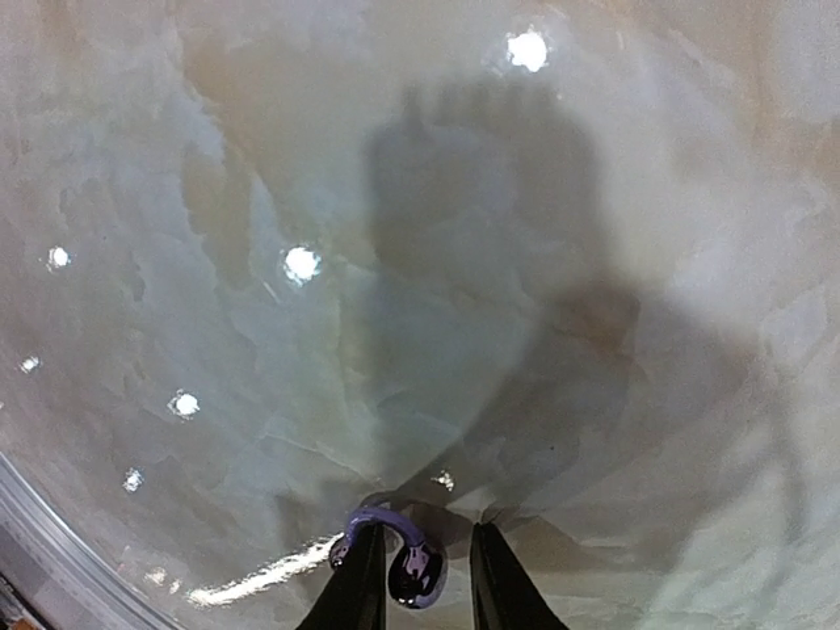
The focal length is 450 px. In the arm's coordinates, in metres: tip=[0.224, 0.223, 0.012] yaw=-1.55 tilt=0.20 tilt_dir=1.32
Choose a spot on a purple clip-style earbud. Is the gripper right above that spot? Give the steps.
Purple clip-style earbud: at (418, 567)
Going straight down, the gripper lands at: (427, 543)
Error right in the image ≈ -0.002 m
Error up in the image ≈ -0.006 m
Image right, in the arm's axes = (cos(yaw), sin(yaw)) = (cos(-1.55), sin(-1.55)) = (0.021, -1.000)
Image up, in the arm's axes = (-sin(yaw), cos(yaw)) = (1.000, 0.021)
Move = error right * image right + error up * image up = -0.002 * (0.021, -1.000) + (-0.006) * (1.000, 0.021) = (-0.006, 0.002) m
Target = tip + move = (0.224, 0.223) + (-0.006, 0.002) = (0.218, 0.225) m
Length of the move = sqrt((-0.006)^2 + 0.002^2) = 0.006 m
Lined up (within 0.02 m)? 0.006 < 0.02, so yes
